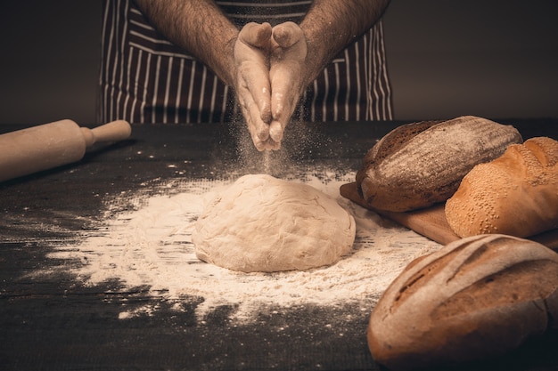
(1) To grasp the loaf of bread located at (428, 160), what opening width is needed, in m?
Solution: 0.12m.
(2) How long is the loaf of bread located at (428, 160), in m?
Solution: 0.24m.
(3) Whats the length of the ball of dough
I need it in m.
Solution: 0.21m.
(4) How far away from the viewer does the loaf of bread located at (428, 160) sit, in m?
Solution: 1.38m.
